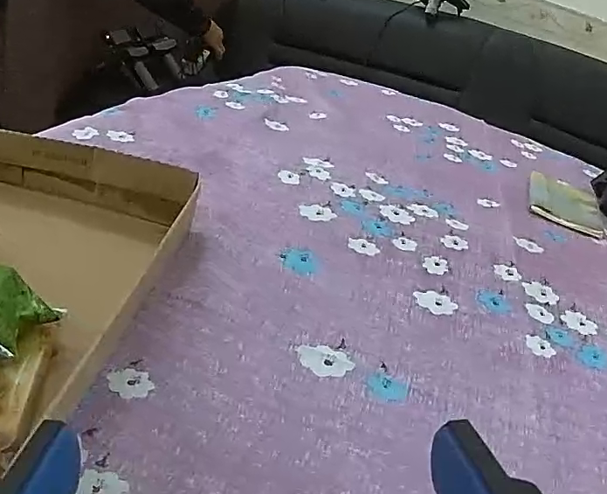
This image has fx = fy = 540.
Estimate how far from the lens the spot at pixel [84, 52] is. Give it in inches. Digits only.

52.9

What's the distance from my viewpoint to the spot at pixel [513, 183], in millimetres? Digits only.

535

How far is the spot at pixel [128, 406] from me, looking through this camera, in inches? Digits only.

8.2

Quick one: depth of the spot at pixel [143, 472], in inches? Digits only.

7.2

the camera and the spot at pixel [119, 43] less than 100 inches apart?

yes

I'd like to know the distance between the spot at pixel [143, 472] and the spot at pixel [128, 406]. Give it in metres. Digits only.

0.035

